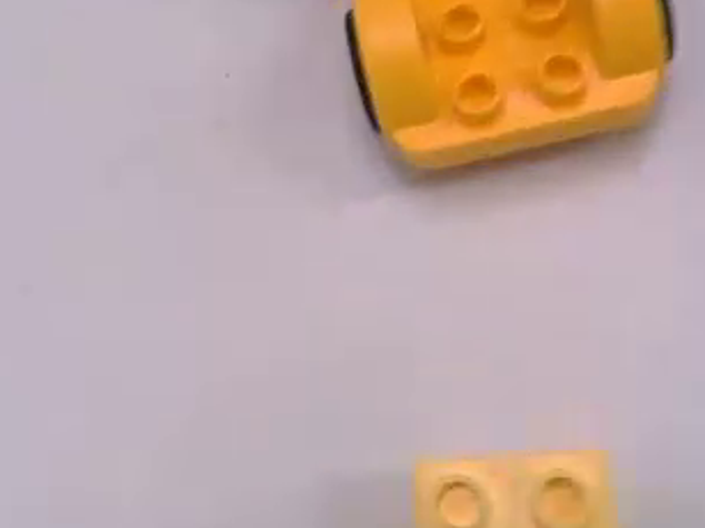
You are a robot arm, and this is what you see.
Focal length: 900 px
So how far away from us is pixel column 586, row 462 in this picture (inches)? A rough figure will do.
Around 6 inches.
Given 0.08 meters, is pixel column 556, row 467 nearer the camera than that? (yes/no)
no
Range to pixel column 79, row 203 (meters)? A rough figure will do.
I'd say 0.21 meters.
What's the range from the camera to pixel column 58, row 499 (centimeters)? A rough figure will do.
The depth is 19 centimeters.
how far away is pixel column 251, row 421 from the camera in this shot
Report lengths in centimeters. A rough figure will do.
It's 18 centimeters away.
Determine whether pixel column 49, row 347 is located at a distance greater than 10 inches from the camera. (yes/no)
no
